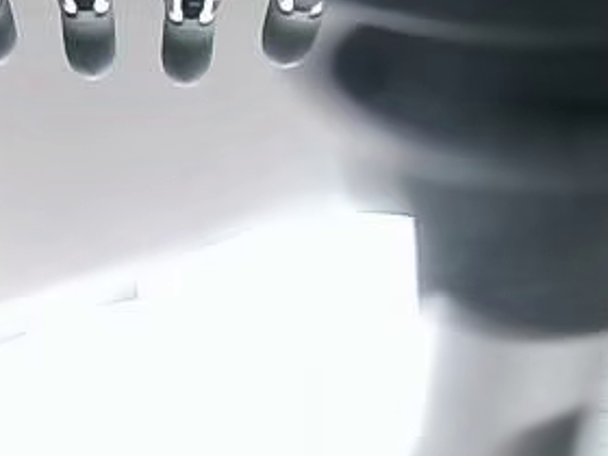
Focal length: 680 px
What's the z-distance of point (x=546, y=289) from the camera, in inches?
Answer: Roughly 5.1 inches.
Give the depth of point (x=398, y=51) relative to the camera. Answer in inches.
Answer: Roughly 4.3 inches.
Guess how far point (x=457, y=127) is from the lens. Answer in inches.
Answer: Roughly 4.5 inches.
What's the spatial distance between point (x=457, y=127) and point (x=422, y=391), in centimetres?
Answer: Roughly 13.4 centimetres.
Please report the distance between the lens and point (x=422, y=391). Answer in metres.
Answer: Roughly 0.227 metres.
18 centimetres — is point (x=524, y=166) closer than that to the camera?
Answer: Yes.
